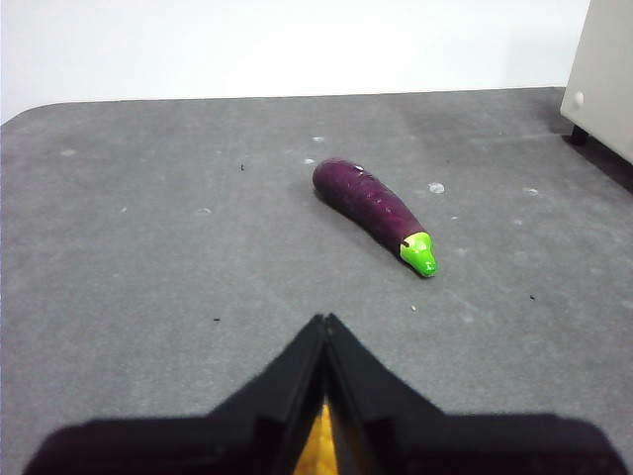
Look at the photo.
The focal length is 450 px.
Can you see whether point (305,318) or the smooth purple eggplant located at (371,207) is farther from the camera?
smooth purple eggplant located at (371,207)

